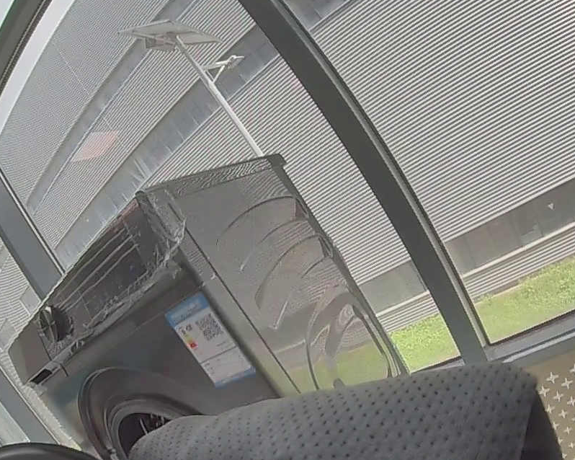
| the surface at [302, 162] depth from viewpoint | 109.3 centimetres. |
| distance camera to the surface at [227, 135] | 118.1 centimetres. |
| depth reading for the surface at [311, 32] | 99.3 centimetres. |
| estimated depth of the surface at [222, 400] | 42.4 centimetres. |
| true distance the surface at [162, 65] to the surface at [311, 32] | 52.3 centimetres. |
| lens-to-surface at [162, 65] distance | 120.6 centimetres. |
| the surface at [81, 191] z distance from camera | 149.4 centimetres. |
